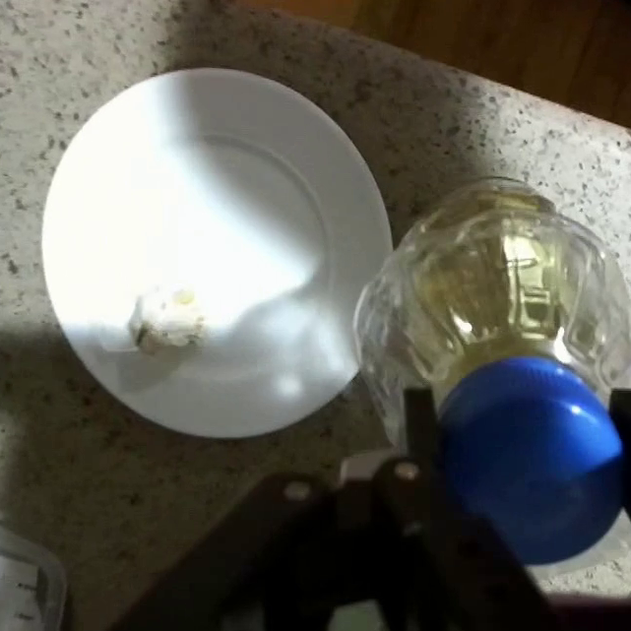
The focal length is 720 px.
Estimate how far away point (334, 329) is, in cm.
44.4
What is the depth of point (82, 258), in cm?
45.5
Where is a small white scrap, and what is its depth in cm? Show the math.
Position in the image: (166, 321)
Edges: (129, 326), (200, 310)
Apparent size = √((200 - 129)² + (326 - 310)²) = 73 px
Physical size ≈ 4.3 cm
Depth = focal length · physical size / apparent size = 720 · 4.3 / 73 = 42.4 cm
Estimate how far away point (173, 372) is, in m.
0.462
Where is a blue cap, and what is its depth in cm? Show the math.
Position in the image: (529, 439)
Edges: (461, 381), (608, 529)
Apparent size = √((608 - 461)² + (529 - 381)²) = 209 px
Physical size ≈ 4.4 cm
Depth = focal length · physical size / apparent size = 720 · 4.4 / 209 = 15.2 cm
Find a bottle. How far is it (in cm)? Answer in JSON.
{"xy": [498, 326], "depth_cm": 19.6}
